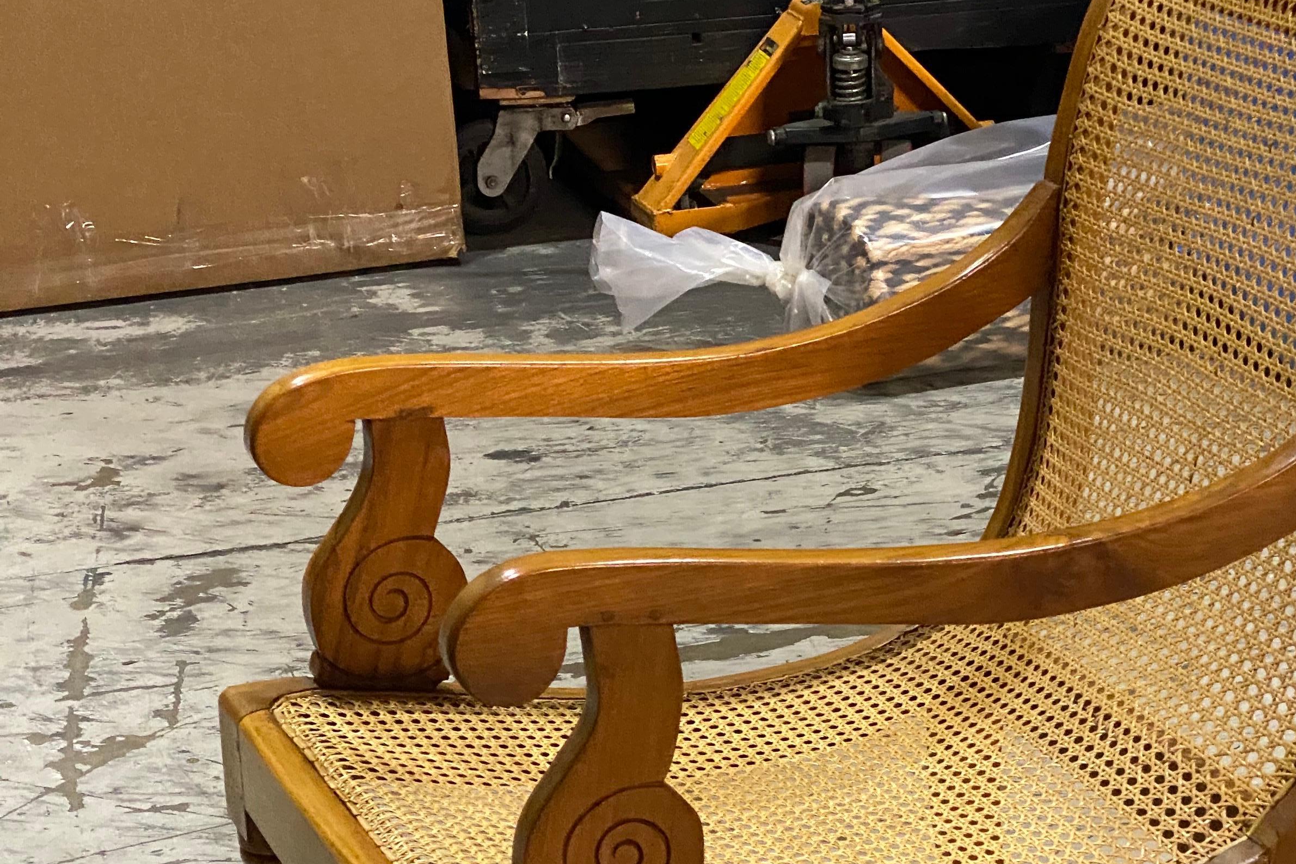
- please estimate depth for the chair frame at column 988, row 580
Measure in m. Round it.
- About 2.2 m.
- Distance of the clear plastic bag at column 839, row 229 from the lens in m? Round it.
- About 4.2 m.
